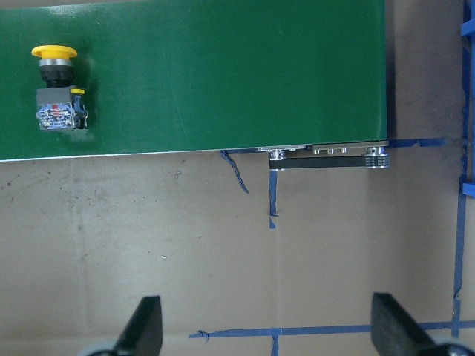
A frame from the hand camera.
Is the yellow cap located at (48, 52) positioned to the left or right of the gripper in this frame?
Left.

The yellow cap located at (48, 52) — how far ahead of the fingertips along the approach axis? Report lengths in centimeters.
19.0 cm.

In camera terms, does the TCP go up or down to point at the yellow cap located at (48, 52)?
Up.

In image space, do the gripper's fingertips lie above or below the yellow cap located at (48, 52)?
Below.

